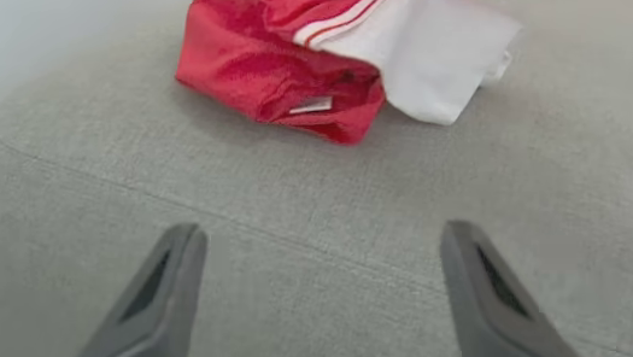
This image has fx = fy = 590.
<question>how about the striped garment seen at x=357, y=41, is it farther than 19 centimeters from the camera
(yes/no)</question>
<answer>Yes.</answer>
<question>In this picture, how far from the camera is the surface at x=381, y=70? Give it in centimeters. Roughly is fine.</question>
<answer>Roughly 35 centimeters.</answer>
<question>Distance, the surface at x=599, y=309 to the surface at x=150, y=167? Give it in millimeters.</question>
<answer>Roughly 261 millimeters.</answer>
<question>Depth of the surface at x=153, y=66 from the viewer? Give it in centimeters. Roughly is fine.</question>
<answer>Roughly 42 centimeters.</answer>
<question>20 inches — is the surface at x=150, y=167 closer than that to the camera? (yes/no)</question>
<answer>Yes.</answer>
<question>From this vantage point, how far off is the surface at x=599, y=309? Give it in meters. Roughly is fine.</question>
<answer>Roughly 0.30 meters.</answer>
